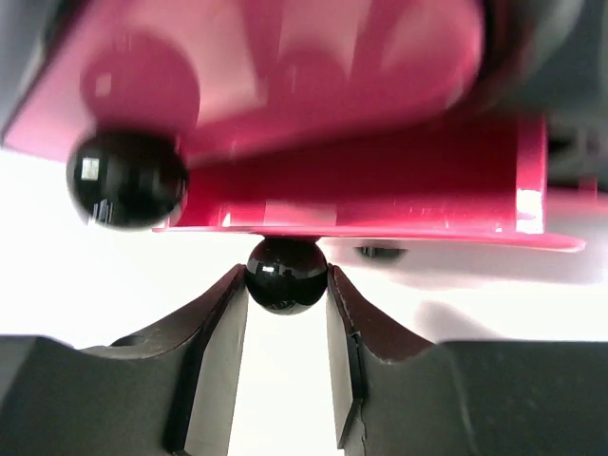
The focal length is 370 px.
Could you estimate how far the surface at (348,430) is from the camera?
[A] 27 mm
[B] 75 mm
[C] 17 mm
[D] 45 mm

[B]

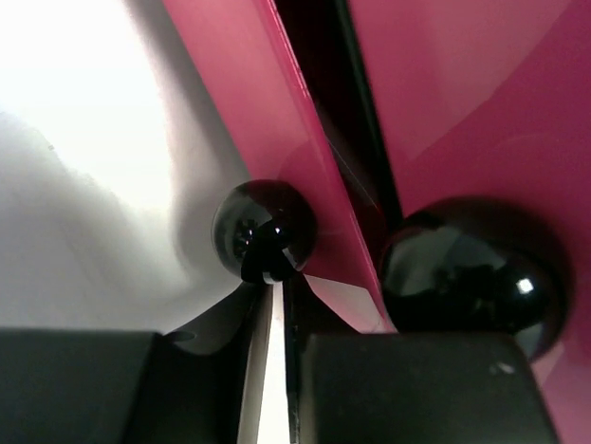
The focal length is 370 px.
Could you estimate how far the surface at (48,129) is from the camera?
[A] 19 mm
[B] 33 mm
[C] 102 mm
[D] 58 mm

[C]

